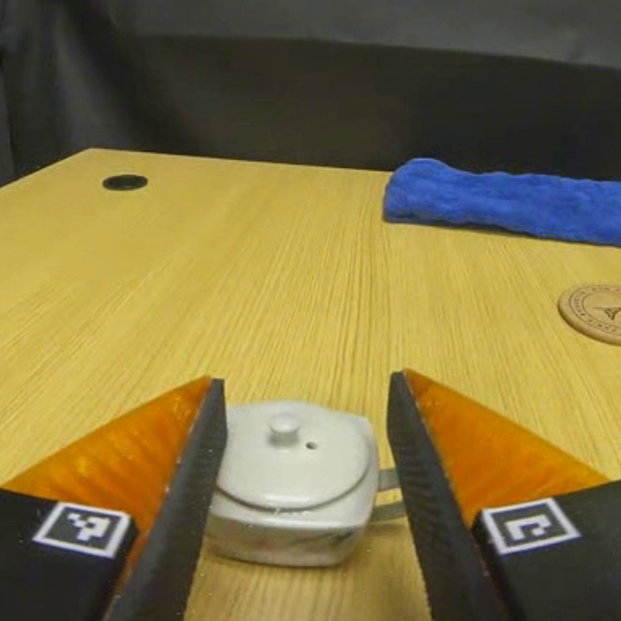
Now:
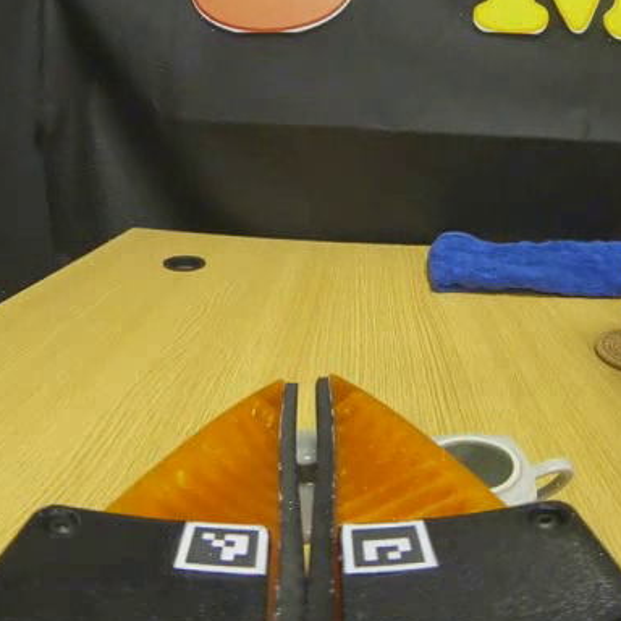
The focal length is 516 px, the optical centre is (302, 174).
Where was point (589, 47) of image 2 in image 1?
out of view
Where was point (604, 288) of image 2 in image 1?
[583, 232]
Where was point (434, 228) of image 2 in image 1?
[403, 153]
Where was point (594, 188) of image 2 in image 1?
[585, 115]
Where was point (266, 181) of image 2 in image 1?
[225, 101]
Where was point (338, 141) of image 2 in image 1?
[300, 58]
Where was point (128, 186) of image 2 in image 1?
[90, 105]
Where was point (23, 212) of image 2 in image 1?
out of view
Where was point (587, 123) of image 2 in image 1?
[577, 46]
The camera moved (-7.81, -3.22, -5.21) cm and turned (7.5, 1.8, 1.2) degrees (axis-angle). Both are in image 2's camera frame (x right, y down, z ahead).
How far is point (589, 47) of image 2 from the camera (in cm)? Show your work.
In image 1: out of view, so can't triangulate
Depth by eye: about 64.4 cm
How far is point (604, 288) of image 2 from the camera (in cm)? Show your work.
In image 1: (583, 232)
Lens distortion: too large to triangulate
Depth by eye: about 50.3 cm
